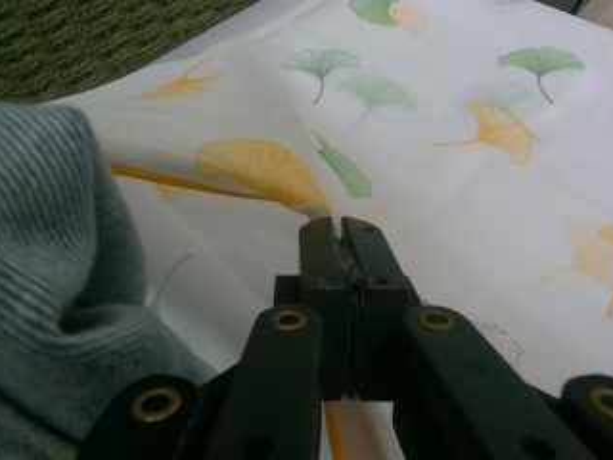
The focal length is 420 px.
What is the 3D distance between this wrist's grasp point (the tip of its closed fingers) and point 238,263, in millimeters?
112

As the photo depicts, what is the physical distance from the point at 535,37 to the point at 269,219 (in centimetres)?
25.7

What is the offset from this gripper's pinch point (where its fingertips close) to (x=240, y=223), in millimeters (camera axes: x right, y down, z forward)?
(-44, -10, 117)

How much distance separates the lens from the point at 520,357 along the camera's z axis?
0.186m

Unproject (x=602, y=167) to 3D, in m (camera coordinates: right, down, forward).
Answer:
(0.176, -0.037, 0.247)

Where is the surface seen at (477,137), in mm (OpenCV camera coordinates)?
(108, -59, 262)

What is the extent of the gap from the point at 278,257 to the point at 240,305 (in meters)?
0.032

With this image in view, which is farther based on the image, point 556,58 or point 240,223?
point 556,58

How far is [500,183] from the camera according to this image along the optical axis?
24.2 centimetres

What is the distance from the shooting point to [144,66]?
0.312 meters

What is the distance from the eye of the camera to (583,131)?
0.264 meters

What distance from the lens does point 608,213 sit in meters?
0.229

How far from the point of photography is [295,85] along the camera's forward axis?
29.1 centimetres

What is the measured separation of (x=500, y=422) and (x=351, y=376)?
1.38 inches

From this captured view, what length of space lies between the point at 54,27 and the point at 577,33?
0.372m

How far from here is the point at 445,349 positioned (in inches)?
2.55

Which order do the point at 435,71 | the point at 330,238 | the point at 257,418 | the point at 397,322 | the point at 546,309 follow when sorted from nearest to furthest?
the point at 257,418 < the point at 397,322 < the point at 330,238 < the point at 546,309 < the point at 435,71

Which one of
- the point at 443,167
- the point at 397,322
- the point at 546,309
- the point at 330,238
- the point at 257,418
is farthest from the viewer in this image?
the point at 443,167

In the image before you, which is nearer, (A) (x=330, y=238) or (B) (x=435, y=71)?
(A) (x=330, y=238)

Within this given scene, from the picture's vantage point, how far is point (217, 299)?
20.5 centimetres

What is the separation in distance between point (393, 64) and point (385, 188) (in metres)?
0.117

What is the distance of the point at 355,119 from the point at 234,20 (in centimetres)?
15.1

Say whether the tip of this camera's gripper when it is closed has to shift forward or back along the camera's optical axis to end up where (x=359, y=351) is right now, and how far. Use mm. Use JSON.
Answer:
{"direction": "back", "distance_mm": 31}

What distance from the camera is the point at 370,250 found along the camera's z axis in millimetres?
95

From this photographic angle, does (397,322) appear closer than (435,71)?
Yes

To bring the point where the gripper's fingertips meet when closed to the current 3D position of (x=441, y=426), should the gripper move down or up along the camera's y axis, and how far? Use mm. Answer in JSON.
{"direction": "down", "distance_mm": 21}

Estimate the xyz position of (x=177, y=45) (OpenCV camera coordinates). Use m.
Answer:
(-0.101, -0.145, 0.322)
